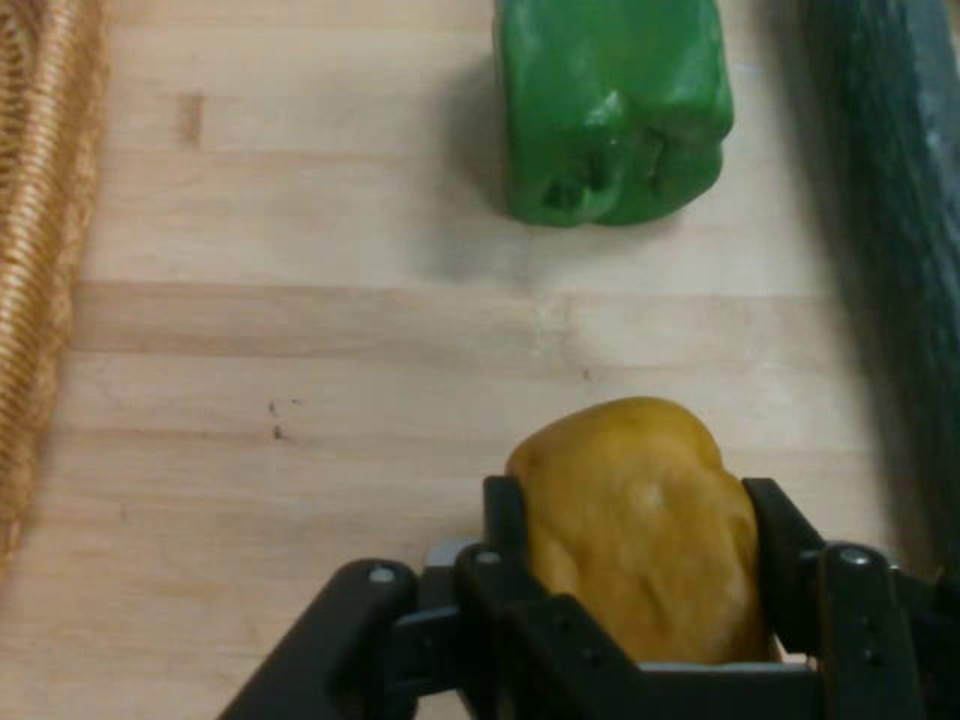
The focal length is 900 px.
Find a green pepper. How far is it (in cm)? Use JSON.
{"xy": [618, 101], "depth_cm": 23.5}
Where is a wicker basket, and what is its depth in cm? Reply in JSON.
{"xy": [51, 38], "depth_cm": 26.3}
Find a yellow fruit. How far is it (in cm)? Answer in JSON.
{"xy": [641, 525], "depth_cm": 15.8}
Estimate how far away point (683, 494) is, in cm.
16.1
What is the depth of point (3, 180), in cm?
29.4
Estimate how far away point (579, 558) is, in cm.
15.7
